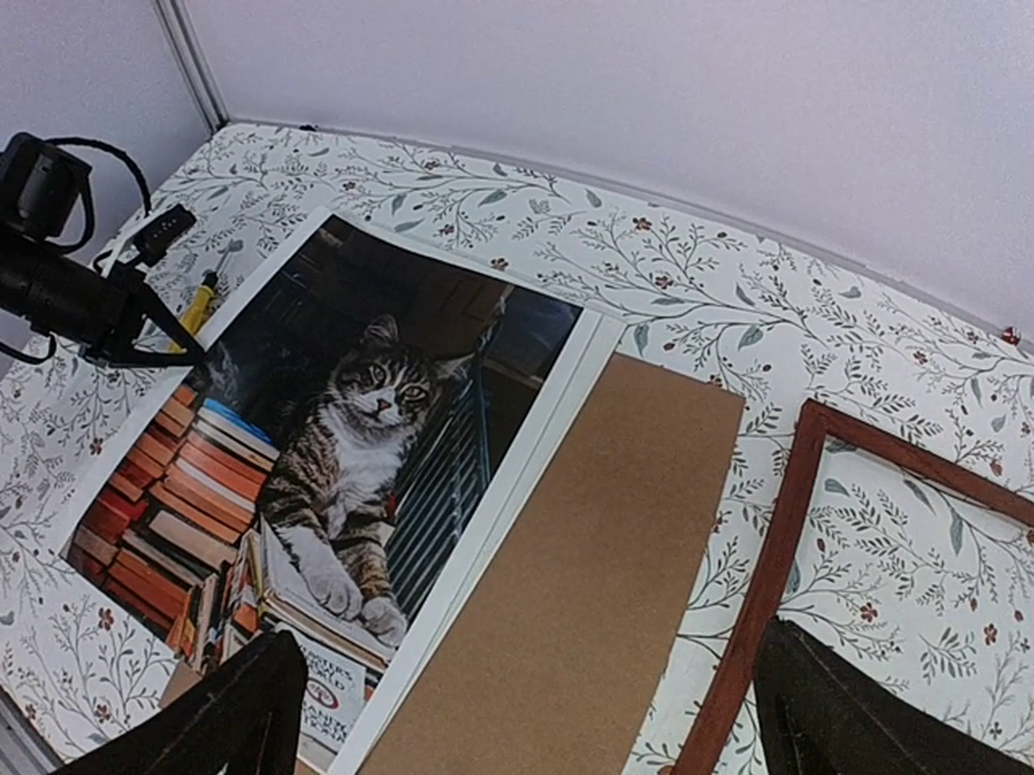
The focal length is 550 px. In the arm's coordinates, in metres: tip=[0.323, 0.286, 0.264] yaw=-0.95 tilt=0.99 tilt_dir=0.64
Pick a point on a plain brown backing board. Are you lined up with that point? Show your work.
Plain brown backing board: pixel (540, 678)
Where the gripper would land if lowered vertically: (543, 683)
Error right in the image ≈ -0.001 m
Error up in the image ≈ 0.003 m
Image right, in the arm's axes = (cos(yaw), sin(yaw)) = (cos(-0.95), sin(-0.95)) = (0.582, -0.813)
Image up, in the arm's axes = (-sin(yaw), cos(yaw)) = (0.813, 0.582)
Move = error right × image right + error up × image up = -0.001 × (0.582, -0.813) + 0.003 × (0.813, 0.582) = (0.002, 0.003) m
New position = tip + move = (0.323, 0.286) + (0.002, 0.003) = (0.325, 0.289) m
Length of the move = √(0.002² + 0.003²) = 0.004 m
Lined up (within 0.02 m)? 0.004 < 0.02, so yes
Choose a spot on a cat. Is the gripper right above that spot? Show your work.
Cat: pixel (325, 496)
Where the gripper would land if lowered vertically: (543, 683)
Error right in the image ≈ -0.152 m
Error up in the image ≈ 0.127 m
Image right, in the arm's axes = (cos(yaw), sin(yaw)) = (cos(-0.95), sin(-0.95)) = (0.582, -0.813)
Image up, in the arm's axes = (-sin(yaw), cos(yaw)) = (0.813, 0.582)
Move = error right × image right + error up × image up = -0.152 × (0.582, -0.813) + 0.127 × (0.813, 0.582) = (0.015, 0.197) m
New position = tip + move = (0.323, 0.286) + (0.015, 0.197) = (0.338, 0.483) m
Length of the move = √(0.015² + 0.197²) = 0.198 m
Lined up (within 0.02 m)? 0.198 ≥ 0.02, so no
